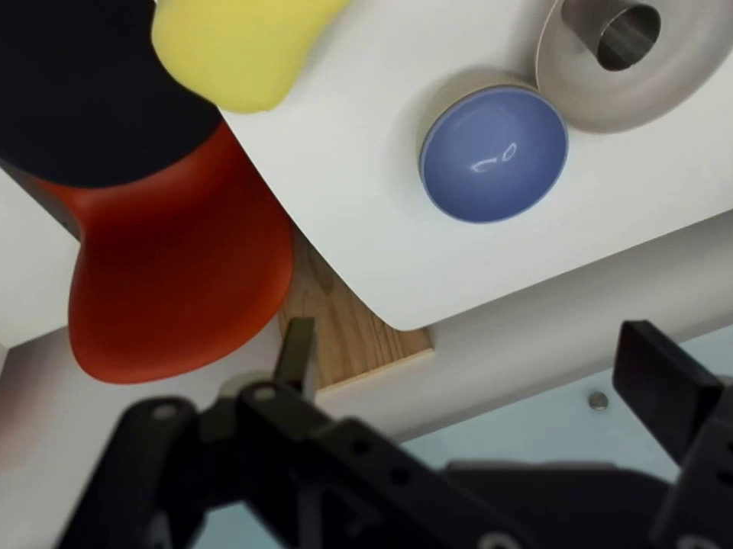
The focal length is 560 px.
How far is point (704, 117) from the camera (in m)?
0.69
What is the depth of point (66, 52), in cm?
80.2
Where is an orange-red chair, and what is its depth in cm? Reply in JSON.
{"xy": [178, 290], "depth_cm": 87.7}
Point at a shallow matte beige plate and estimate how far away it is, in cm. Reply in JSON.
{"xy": [698, 46], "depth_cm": 59.7}
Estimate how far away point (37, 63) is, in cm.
80.4
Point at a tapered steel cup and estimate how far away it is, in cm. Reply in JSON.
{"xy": [612, 32], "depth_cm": 49.3}
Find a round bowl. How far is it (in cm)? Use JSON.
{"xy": [496, 156], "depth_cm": 62.5}
